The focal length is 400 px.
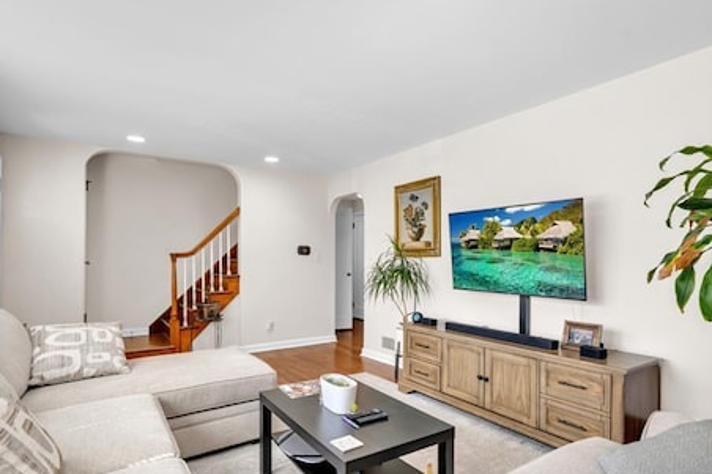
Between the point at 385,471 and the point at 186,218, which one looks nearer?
the point at 385,471

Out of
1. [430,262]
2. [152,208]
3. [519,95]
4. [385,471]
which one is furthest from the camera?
[152,208]

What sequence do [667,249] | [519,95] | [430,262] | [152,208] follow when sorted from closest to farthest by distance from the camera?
[667,249] < [519,95] < [430,262] < [152,208]

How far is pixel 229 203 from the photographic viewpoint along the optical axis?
631 centimetres

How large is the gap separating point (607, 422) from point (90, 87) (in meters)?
3.91

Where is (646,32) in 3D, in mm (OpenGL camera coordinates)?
(1526, 1064, -2120)

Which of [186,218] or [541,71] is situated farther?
[186,218]

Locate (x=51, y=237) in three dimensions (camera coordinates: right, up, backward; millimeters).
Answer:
(-3037, -16, -4059)

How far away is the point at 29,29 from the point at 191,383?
2067 millimetres

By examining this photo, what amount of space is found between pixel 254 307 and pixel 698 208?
14.9 ft

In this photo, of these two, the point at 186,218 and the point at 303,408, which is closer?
the point at 303,408

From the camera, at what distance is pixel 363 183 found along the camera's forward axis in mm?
5080

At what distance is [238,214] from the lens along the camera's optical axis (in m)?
5.18

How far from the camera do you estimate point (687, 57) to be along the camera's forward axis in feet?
7.64

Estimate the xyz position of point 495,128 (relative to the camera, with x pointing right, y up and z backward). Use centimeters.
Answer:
(120, 92, -345)

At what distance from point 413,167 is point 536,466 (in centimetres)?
335

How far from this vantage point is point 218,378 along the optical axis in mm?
2415

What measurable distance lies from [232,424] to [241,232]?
3034mm

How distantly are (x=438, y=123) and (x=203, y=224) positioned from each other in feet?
13.3

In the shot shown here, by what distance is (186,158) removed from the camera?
15.5 ft

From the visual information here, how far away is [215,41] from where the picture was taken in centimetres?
226

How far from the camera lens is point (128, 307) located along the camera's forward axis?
553cm

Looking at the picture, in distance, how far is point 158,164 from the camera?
19.1 feet
